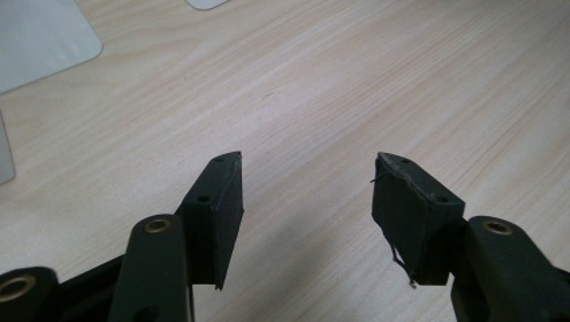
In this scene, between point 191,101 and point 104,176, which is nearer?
point 104,176

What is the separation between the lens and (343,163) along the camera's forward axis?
15.2cm

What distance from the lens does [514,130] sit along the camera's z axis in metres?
0.171

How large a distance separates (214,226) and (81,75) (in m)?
0.148

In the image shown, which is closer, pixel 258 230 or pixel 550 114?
pixel 258 230

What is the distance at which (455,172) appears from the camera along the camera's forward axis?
15.5cm

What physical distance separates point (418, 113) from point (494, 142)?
4.5 centimetres

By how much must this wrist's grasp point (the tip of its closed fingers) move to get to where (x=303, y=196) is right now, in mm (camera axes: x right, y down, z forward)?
(-1, 10, 29)

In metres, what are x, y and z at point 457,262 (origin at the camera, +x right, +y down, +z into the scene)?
(0.043, 0.025, 0.071)

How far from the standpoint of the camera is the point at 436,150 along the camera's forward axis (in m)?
0.160

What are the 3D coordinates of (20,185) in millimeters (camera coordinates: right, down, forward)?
(-121, 11, 133)

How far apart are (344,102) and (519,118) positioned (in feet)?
0.353

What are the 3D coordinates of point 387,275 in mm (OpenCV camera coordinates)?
(46, 51, 129)

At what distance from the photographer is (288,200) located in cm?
14.1

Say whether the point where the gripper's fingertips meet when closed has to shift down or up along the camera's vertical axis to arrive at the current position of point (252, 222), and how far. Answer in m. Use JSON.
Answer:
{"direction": "down", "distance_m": 0.021}

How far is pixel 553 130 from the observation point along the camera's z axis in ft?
0.568

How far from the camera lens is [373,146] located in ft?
0.517

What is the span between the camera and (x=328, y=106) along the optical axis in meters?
0.167

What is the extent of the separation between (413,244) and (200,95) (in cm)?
13.1

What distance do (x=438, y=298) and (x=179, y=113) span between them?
154mm

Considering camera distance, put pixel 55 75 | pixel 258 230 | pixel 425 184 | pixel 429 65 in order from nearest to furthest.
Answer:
1. pixel 425 184
2. pixel 258 230
3. pixel 55 75
4. pixel 429 65

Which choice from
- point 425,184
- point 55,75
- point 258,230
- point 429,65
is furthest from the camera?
point 429,65

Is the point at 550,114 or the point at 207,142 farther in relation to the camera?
the point at 550,114

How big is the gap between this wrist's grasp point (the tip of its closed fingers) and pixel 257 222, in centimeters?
3.7

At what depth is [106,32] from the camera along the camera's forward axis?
6.96 inches

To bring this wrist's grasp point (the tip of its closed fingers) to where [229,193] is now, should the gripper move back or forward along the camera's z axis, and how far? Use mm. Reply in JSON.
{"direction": "back", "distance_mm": 33}

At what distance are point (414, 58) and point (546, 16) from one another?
12.5cm
